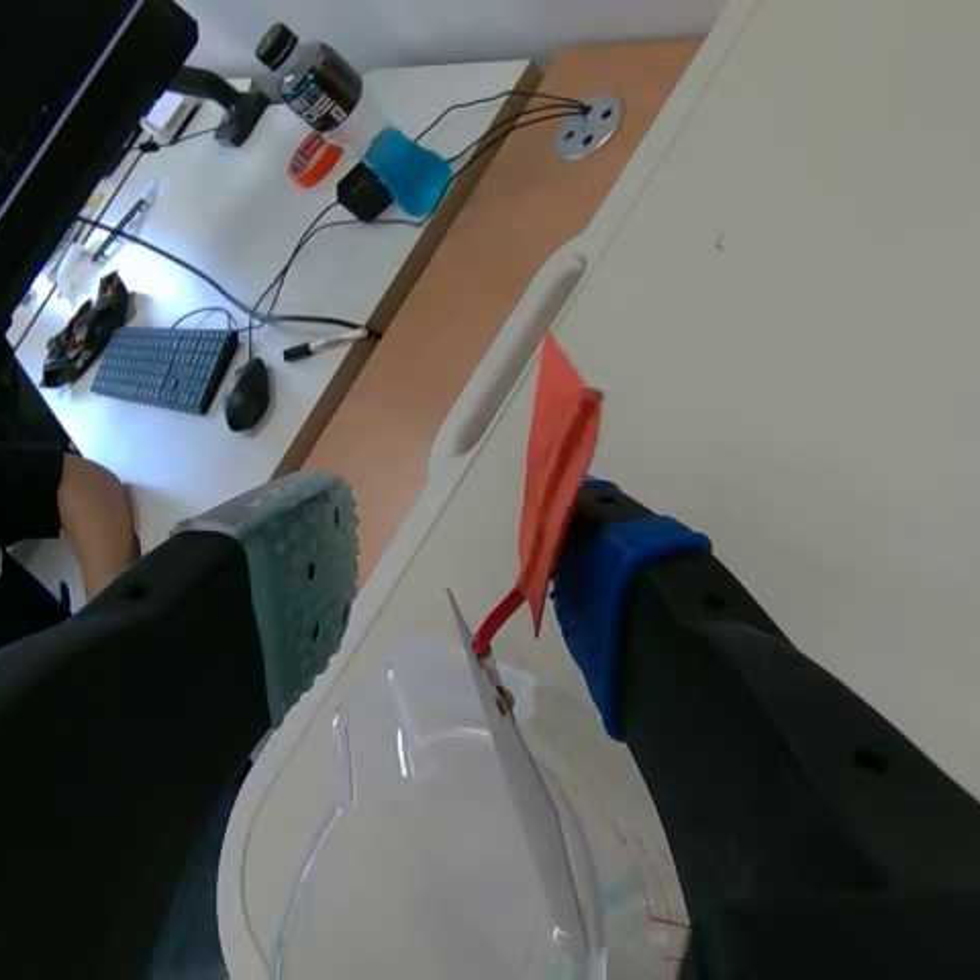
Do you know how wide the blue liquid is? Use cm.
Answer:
5.8
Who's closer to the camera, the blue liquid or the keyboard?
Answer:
blue liquid
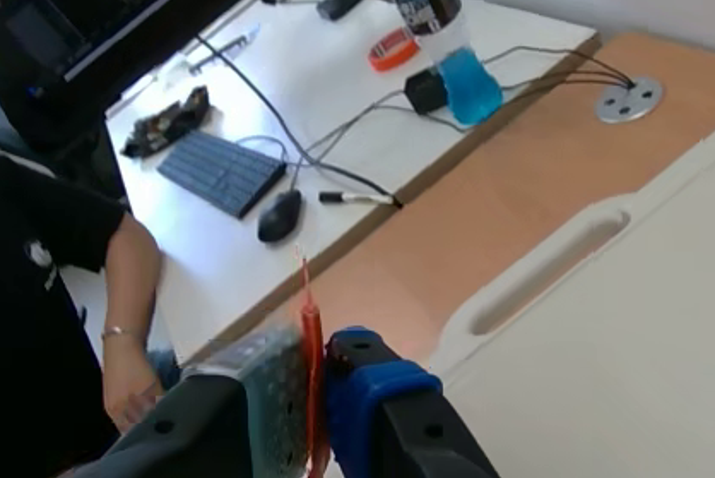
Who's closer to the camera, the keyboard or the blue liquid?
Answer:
blue liquid
